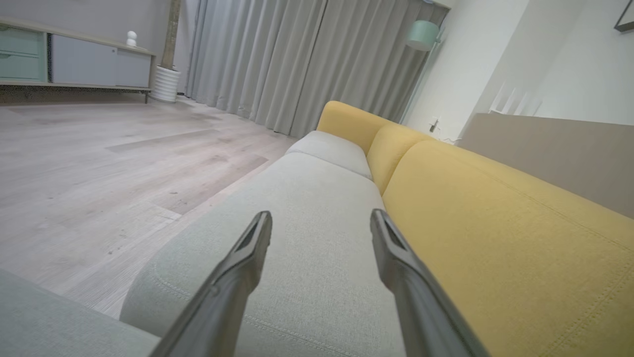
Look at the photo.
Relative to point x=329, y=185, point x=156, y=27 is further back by 161 centimetres.
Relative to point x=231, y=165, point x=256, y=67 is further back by 143 centimetres.
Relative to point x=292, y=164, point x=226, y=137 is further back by 126 centimetres.
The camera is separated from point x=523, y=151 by 91 centimetres.
